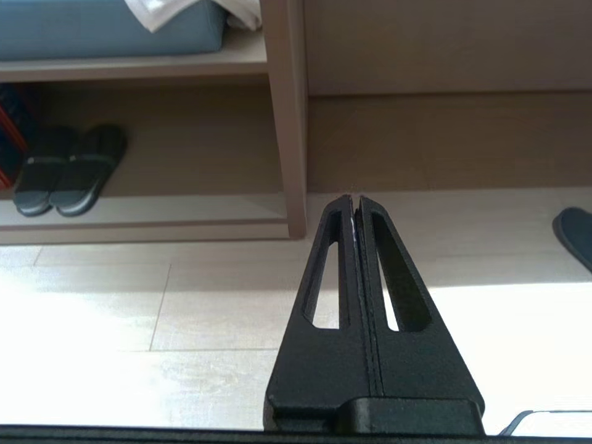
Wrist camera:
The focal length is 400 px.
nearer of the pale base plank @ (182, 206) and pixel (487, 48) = pale base plank @ (182, 206)
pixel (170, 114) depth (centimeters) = 108.9
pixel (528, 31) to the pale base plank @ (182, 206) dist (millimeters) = 996
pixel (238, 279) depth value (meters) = 0.853
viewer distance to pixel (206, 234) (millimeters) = 893
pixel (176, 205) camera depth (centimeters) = 89.4
